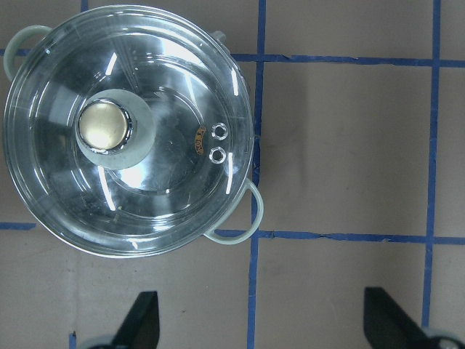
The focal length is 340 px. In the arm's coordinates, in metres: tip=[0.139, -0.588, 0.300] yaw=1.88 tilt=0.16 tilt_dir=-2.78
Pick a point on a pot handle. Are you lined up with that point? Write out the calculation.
Pot handle: pixel (211, 234)
Where the gripper would land: (246, 228)
Gap right in the image ≈ -0.037 m
Gap up in the image ≈ 0.008 m
Image right, in the arm's axes = (cos(yaw), sin(yaw)) = (cos(1.88), sin(1.88)) = (-0.304, 0.953)
Image up, in the arm's axes = (-sin(yaw), cos(yaw)) = (-0.953, -0.304)
Move = gap right × image right + gap up × image up = -0.037 × (-0.304, 0.953) + 0.008 × (-0.953, -0.304) = (0.004, -0.038) m
Target = tip + move = (0.139, -0.588) + (0.004, -0.038) = (0.143, -0.626) m
Distance to move = √(0.004² + (-0.038)²) = 0.038 m
Lined up (within 0.02 m)? 0.038 ≥ 0.02, so no
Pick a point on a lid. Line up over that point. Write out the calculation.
Lid: pixel (128, 131)
Where the gripper would land: (246, 228)
Gap right in the image ≈ -0.093 m
Gap up in the image ≈ 0.099 m
Image right, in the arm's axes = (cos(yaw), sin(yaw)) = (cos(1.88), sin(1.88)) = (-0.304, 0.953)
Image up, in the arm's axes = (-sin(yaw), cos(yaw)) = (-0.953, -0.304)
Move = gap right × image right + gap up × image up = -0.093 × (-0.304, 0.953) + 0.099 × (-0.953, -0.304) = (-0.066, -0.119) m
Target = tip + move = (0.139, -0.588) + (-0.066, -0.119) = (0.073, -0.707) m
Distance to move = √((-0.066)² + (-0.119)²) = 0.136 m
Lined up already (within 0.02 m)? 0.136 ≥ 0.02, so no
